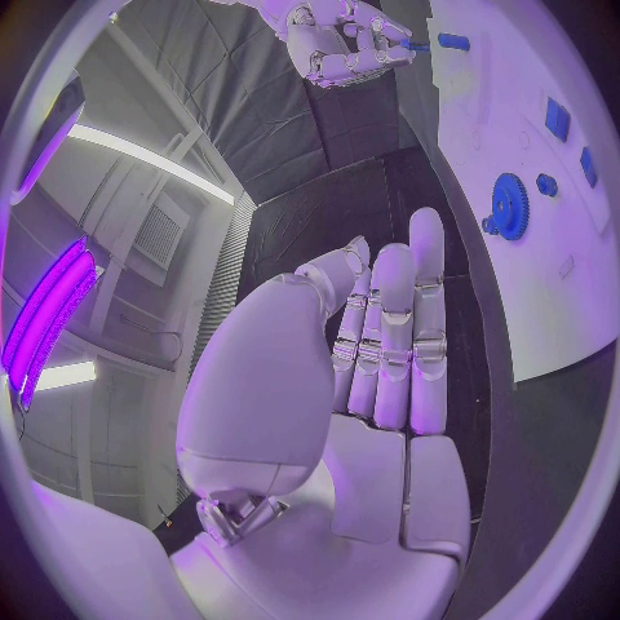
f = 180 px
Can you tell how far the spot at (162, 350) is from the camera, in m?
Around 1.371m
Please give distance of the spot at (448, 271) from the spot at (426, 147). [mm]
Around 527mm
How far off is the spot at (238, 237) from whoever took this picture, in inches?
Around 55.4in
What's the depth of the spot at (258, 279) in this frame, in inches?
Around 44.0in
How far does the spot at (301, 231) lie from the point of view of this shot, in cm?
Around 106.3cm
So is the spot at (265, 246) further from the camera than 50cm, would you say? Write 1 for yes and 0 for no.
1
